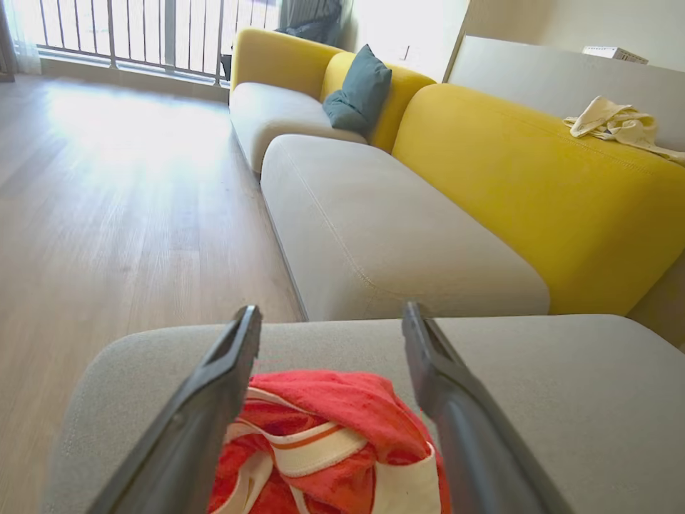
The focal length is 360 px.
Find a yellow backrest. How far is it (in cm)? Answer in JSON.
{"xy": [536, 178], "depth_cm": 93.6}
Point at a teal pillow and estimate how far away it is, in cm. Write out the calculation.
Location: (357, 92)
Edges: (342, 129), (377, 59)
Size in the image = sqrt((377 - 342)**2 + (129 - 59)**2) = 78 px
True size ~ 35.3 cm
Depth = focal length * true size / size in the image = 360 * 35.3 / 78 = 162.9 cm
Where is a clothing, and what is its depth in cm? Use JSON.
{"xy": [329, 435], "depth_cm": 23.1}
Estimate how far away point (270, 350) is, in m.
0.451
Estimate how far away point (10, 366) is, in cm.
73.5
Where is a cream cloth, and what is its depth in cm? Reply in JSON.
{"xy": [618, 124], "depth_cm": 87.5}
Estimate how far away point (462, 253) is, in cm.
82.8
